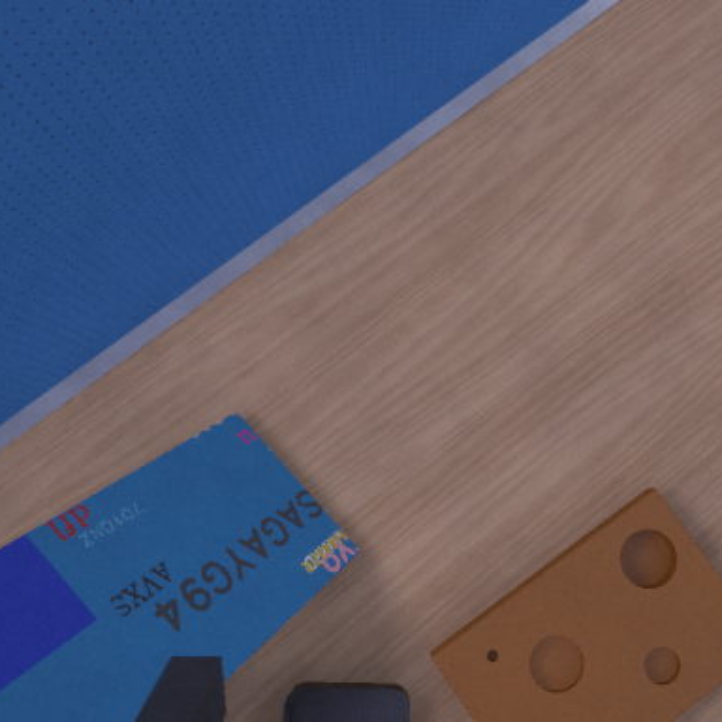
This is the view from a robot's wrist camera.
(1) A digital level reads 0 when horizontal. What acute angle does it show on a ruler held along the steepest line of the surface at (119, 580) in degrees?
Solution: ~47°
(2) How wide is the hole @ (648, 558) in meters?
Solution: ~0.024 metres
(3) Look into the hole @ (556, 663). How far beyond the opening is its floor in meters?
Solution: ~0.004 metres
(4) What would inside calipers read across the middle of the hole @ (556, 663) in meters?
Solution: ~0.022 metres
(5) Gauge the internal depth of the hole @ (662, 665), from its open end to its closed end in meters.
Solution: ~0.004 metres
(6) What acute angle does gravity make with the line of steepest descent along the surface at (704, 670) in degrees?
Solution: ~90°
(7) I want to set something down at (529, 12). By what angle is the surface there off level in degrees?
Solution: ~90°
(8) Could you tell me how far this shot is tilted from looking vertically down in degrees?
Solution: ~9°
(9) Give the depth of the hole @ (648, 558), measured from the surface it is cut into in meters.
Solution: ~0.010 metres
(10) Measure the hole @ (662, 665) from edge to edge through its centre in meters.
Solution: ~0.015 metres
